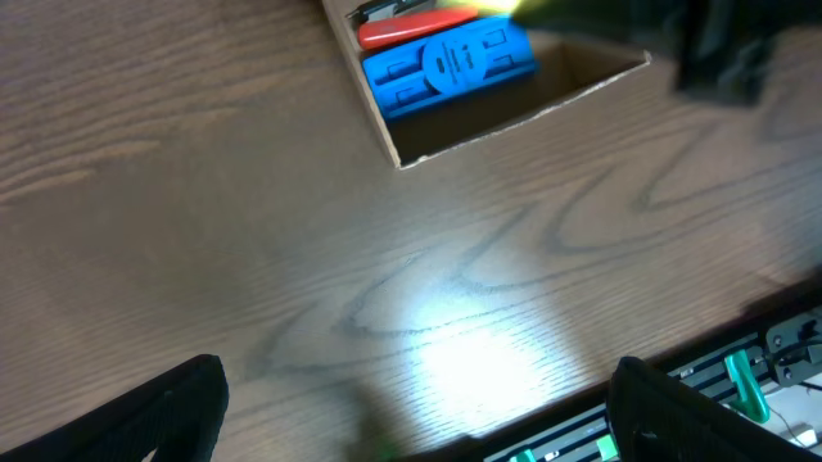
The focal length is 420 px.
> To line the hand up with the blue magnetic whiteboard duster near <464, 59>, how far left or right, and how far up or down? Give it in centimetres.
Right by 4 cm, up by 5 cm.
> How far ahead of the fingertips is the blue magnetic whiteboard duster near <464, 59>, measured along the gripper's pointing direction? Give it in centimetres.
30 cm.
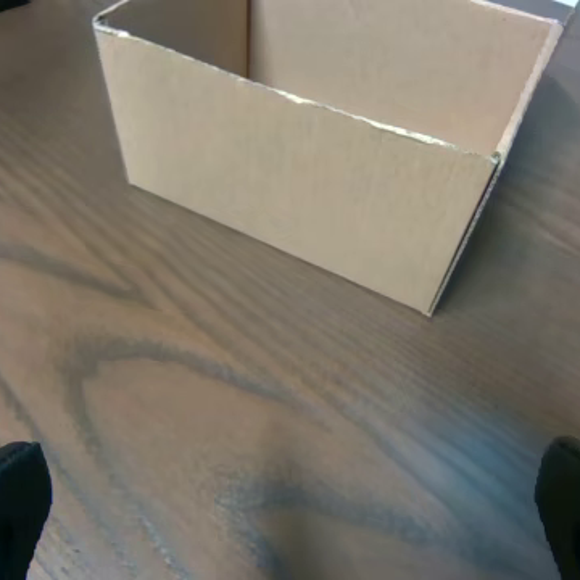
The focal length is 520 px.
> To line the hand up with the box near <318, 113>, how far left or right, and how far up or down? Give it in centimetres.
Right by 1 cm, up by 5 cm.
> How far ahead of the fingertips is the box near <318, 113>, measured along the gripper's pointing direction? Give it in centimetres.
16 cm.
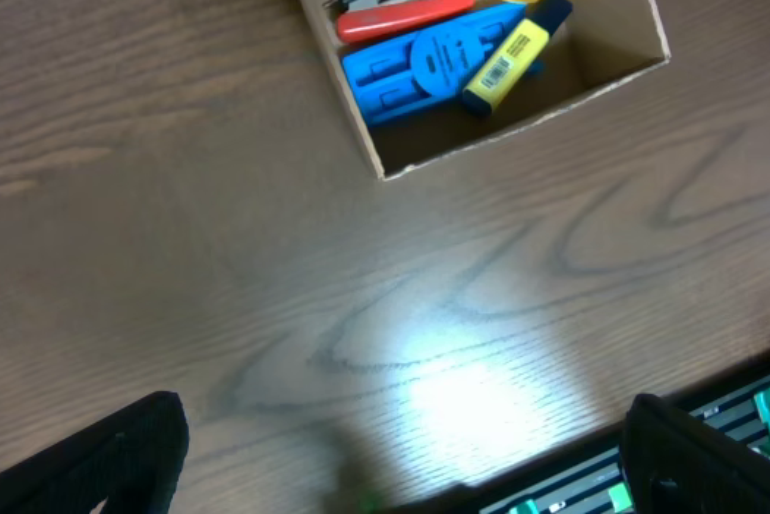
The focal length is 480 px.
> To line the hand up with the blue magnetic whiteboard duster near <412, 72>, how far left or right, and how far up or down? Give it in centimetres.
Right by 1 cm, up by 4 cm.
> How far ahead of the fingertips is the blue magnetic whiteboard duster near <412, 72>, measured along the gripper's pointing direction? Give it in centimetres.
29 cm.
